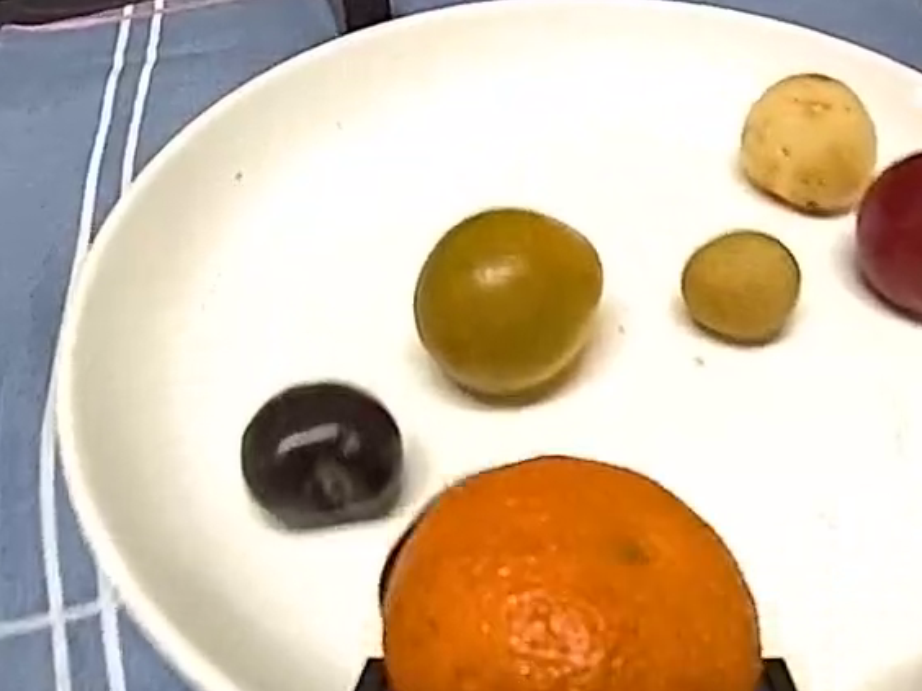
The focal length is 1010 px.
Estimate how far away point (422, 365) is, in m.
0.231
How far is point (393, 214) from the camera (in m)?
0.263
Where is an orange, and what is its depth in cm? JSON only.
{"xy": [566, 616], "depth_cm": 9.9}
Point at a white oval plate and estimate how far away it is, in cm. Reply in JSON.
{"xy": [911, 490], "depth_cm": 21.3}
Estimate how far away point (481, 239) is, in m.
0.205
